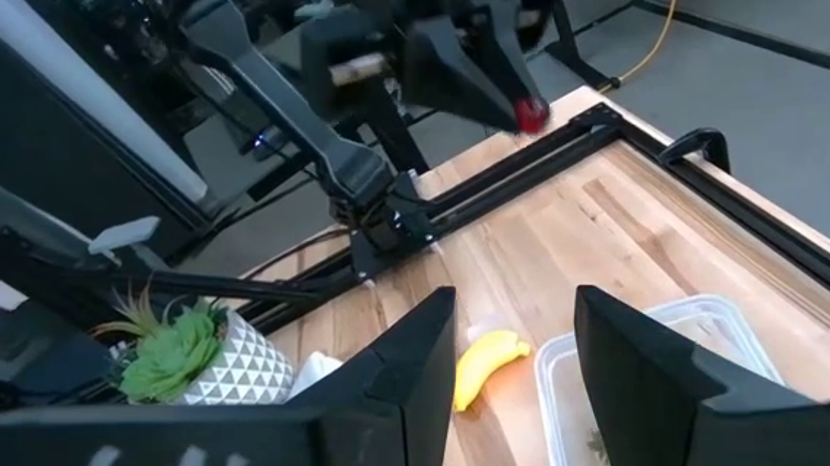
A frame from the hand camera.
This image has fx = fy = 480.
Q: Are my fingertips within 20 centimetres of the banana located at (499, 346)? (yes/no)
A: no
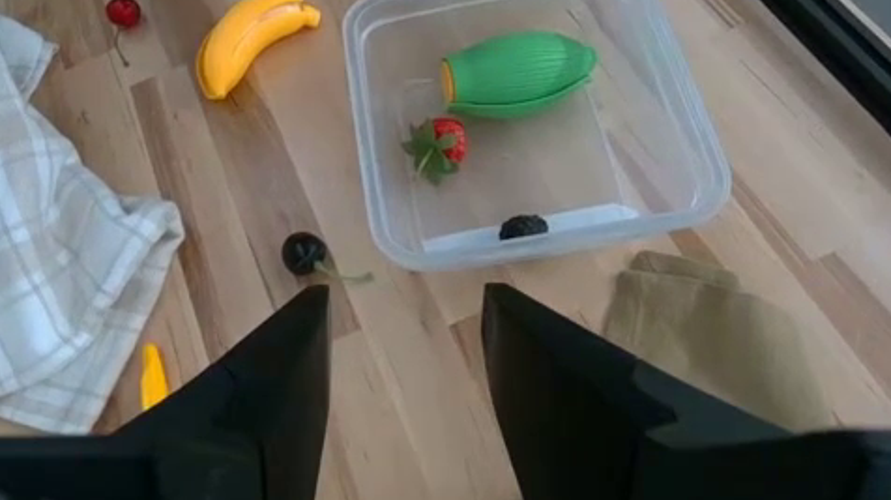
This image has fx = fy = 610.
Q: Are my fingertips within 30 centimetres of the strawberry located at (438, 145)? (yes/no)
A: yes
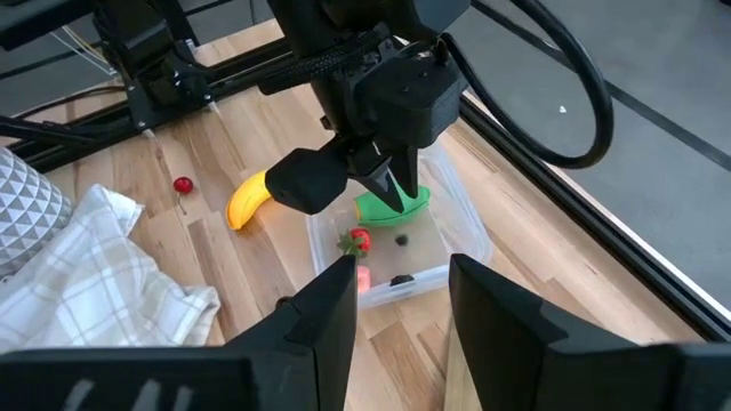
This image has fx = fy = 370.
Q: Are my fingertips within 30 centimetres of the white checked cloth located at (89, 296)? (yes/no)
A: no
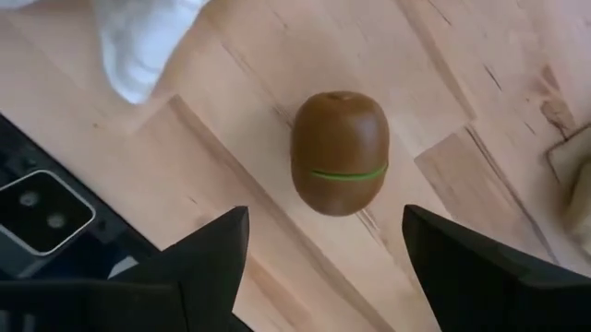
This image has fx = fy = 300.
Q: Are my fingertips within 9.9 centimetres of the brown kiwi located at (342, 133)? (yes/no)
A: yes
